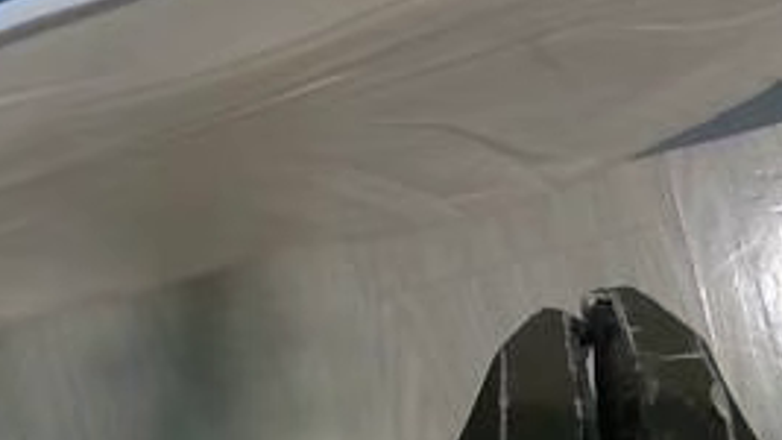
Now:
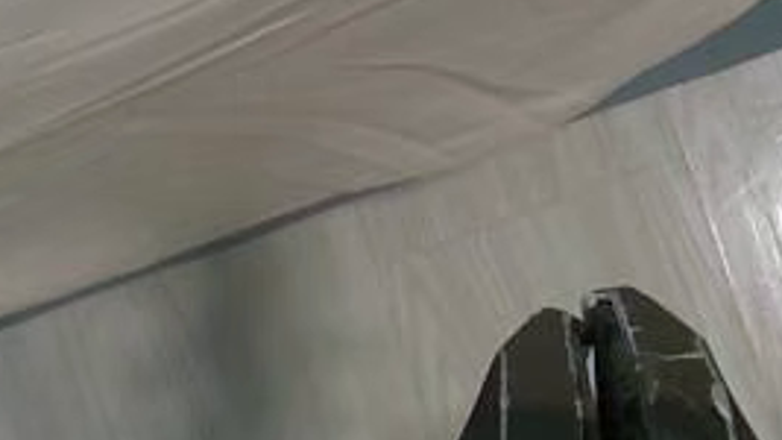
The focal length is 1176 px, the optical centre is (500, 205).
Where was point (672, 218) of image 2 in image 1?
[662, 278]
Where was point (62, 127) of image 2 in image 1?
[96, 163]
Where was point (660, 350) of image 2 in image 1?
on the gripper
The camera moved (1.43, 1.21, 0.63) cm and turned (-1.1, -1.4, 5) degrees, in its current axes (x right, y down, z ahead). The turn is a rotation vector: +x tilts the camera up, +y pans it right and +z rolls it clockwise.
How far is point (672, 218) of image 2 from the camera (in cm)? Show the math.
Match in image 1: (662, 278)
Lens distortion: small
With the camera's turn undone = (662, 278) rotated by (1.1, 1.4, -5) degrees = (696, 240)
Disparity in x = 696 - 672 = 24 px
Pixels from centre = 696 - 500 = 196 px
Depth = (focal length · move right - pixels from centre · move ahead) / disparity = (1176 · 1.43 - 196 · 0.63) / 24 = (1681.68 - 123.48) / 24 = 1558.2 / 24 = 64.9 cm
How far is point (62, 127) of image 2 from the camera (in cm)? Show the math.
Match in image 1: (96, 163)
Lens distortion: small
With the camera's turn undone = (96, 163) rotated by (1.1, 1.4, -5) degrees = (125, 175)
Disparity in x = 125 - 62 = 63 px
Pixels from centre = 125 - 500 = -375 px
Depth = (focal length · move right - pixels from centre · move ahead) / disparity = (1176 · 1.43 - (-375) · 0.63) / 63 = (1681.68 - (-236.25)) / 63 = 1917.93 / 63 = 30.4 cm
